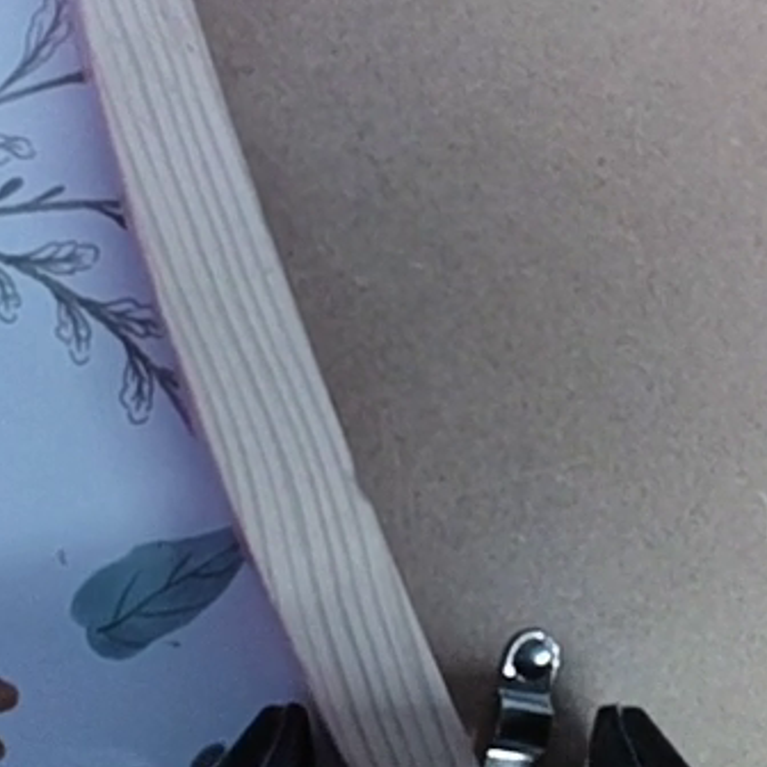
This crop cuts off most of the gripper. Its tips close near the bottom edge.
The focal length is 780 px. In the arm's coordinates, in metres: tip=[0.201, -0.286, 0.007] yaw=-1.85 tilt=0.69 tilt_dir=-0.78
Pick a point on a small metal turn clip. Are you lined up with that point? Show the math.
Small metal turn clip: at (530, 658)
Spot straight below the gripper: (452, 743)
Error right in the picture ≈ 0.013 m
Error up in the picture ≈ 0.010 m
Picture right, in the arm's axes = (cos(yaw), sin(yaw)) = (cos(-1.85), sin(-1.85)) = (-0.276, -0.961)
Picture up, in the arm's axes = (-sin(yaw), cos(yaw)) = (0.961, -0.276)
Move = error right × picture right + error up × picture up = 0.013 × (-0.276, -0.961) + 0.010 × (0.961, -0.276) = (0.006, -0.015) m
New position = tip + move = (0.201, -0.286) + (0.006, -0.015) = (0.207, -0.301) m
Length of the move = √(0.006² + (-0.015)²) = 0.016 m
Lined up (within 0.02 m)? 0.016 < 0.02, so yes
